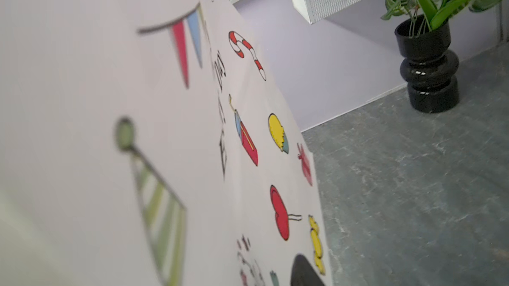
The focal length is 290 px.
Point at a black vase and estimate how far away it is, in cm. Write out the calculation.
Location: (430, 64)
Edge pixels: (425, 32), (435, 112)
Apparent span = √((435 − 425)² + (112 − 32)²) = 81 px
True span ≈ 17.2 cm
Distance = focal length × true span / apparent span = 290 × 17.2 / 81 = 61.6 cm
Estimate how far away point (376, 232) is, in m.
0.487
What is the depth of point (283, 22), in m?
0.691
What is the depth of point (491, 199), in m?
0.441
